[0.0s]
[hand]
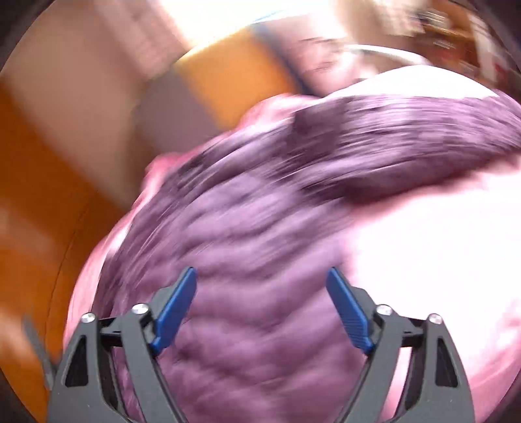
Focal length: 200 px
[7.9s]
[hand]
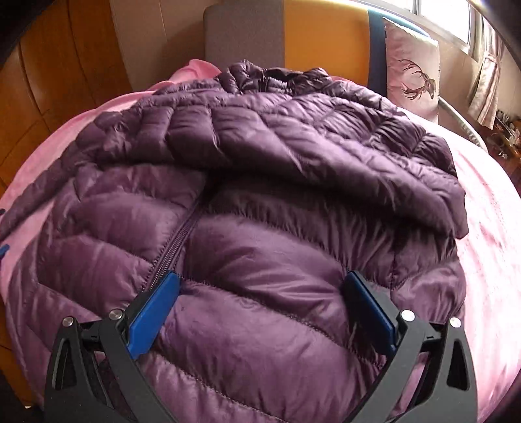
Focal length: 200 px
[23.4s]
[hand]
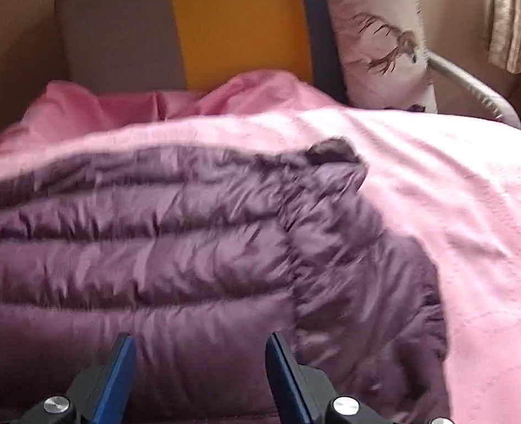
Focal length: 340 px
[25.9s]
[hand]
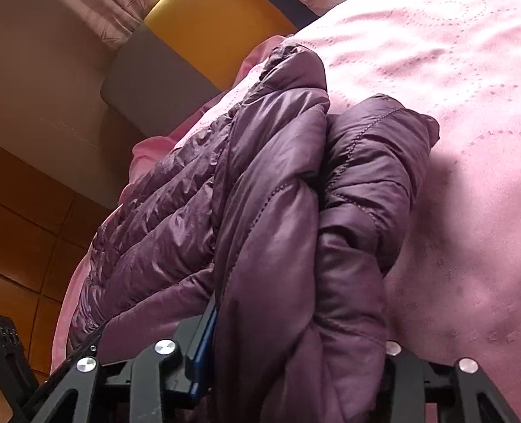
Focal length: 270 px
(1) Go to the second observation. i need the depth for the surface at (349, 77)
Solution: around 66.3cm
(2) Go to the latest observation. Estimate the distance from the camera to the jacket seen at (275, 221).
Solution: around 8.8cm
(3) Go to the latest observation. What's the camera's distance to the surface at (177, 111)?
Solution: around 103.4cm
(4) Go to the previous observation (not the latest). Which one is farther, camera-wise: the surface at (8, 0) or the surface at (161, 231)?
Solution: the surface at (8, 0)
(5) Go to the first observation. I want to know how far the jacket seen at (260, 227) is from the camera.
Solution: around 21.2cm
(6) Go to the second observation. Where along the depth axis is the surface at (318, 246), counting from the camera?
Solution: around 12.1cm
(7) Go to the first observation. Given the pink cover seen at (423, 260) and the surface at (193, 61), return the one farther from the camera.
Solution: the surface at (193, 61)
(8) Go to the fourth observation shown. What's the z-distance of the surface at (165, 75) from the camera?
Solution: around 94.7cm
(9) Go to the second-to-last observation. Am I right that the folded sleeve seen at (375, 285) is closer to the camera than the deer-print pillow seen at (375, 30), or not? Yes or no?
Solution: yes
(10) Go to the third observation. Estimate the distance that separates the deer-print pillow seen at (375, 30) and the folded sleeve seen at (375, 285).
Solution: around 91.6cm
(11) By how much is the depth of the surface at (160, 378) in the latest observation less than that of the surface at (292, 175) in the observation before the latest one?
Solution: 18.5cm
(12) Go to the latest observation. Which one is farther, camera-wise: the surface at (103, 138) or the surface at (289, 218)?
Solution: the surface at (103, 138)
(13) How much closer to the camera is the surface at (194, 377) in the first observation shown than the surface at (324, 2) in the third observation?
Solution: 74.0cm
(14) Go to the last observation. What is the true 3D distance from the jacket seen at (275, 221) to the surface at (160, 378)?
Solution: around 6.1cm
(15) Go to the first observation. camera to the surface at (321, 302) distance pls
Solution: around 13.9cm
